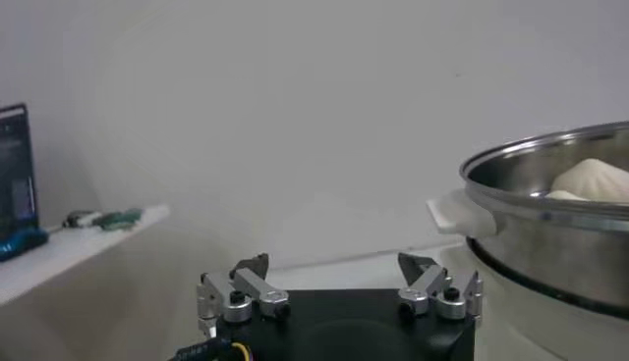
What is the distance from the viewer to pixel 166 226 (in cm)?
70.7

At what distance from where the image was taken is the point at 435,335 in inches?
5.29

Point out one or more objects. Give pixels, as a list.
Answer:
- ledge (79,235)

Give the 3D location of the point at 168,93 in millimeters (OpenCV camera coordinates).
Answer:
(-297, -179, 640)

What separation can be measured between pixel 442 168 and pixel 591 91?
11.25 inches

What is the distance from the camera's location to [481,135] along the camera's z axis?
1.988ft

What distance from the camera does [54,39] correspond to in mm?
631

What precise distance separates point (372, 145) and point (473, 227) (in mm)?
379

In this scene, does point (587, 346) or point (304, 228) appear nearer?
point (587, 346)

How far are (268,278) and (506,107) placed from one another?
0.573 m

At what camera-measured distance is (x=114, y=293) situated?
0.756 meters

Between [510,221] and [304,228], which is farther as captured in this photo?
[304,228]

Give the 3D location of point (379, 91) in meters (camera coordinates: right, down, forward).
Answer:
(0.116, -0.172, 0.604)

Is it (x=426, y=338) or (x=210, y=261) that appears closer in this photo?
(x=426, y=338)

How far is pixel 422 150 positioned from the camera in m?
0.623

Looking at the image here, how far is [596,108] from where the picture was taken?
22.72 inches

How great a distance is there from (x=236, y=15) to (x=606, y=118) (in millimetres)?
702

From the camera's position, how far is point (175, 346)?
77.2cm
